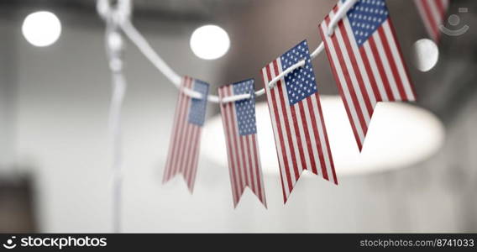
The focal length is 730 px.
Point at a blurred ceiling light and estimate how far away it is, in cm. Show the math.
Location: (379, 149)
Endpoints: (204, 143), (442, 136)
Size in the image = √((442 − 204)² + (143 − 136)²) = 238 px
Physical size ≈ 59.0 cm
Distance = focal length × physical size / size in the image = 730 × 59.0 / 238 = 181.0 cm
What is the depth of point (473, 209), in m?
1.960
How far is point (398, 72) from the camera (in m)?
0.724
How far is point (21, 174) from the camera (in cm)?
210.6
